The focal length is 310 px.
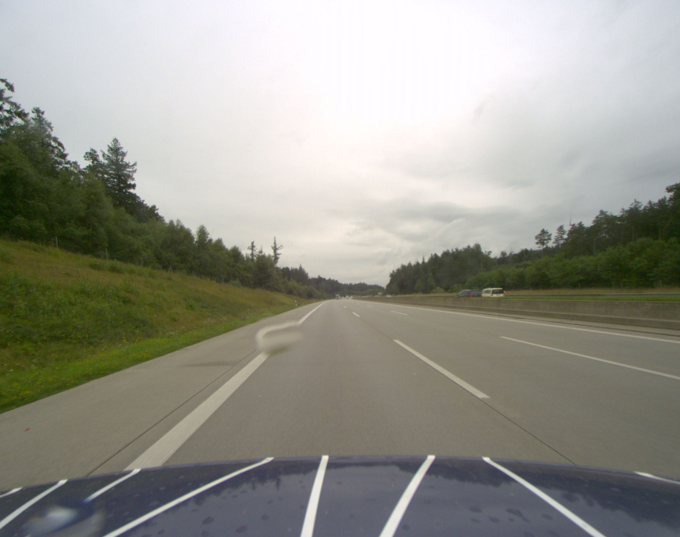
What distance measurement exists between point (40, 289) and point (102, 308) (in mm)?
3130

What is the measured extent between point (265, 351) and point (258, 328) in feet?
24.9

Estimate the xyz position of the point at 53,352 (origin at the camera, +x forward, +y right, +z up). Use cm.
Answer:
(938, -918, -268)

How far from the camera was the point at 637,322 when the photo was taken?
11915 millimetres

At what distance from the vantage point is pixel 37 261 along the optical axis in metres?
19.2

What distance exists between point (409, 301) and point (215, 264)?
3842 centimetres

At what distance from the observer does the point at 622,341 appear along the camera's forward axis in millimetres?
9594

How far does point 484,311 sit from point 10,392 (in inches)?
963

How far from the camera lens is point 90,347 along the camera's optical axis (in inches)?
425

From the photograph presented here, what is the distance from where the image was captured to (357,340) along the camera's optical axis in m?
11.3

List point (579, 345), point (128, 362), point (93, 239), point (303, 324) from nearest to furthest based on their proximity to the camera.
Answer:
point (128, 362), point (579, 345), point (303, 324), point (93, 239)

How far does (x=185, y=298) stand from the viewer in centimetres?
2720

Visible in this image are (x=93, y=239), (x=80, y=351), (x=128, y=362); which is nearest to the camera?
(x=128, y=362)

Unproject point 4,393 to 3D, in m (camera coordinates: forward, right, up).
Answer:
(4.76, -5.58, -2.06)

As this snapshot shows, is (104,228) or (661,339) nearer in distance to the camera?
(661,339)

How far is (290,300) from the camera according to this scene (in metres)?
77.3

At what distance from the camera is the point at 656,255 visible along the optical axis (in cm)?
5835

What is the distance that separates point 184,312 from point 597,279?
9297 cm

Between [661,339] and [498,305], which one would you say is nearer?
[661,339]

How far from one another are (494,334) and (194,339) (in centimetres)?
1134

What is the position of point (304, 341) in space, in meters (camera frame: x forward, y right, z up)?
(11.19, -1.33, -2.69)

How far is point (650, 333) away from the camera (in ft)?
35.9

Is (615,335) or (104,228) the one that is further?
(104,228)
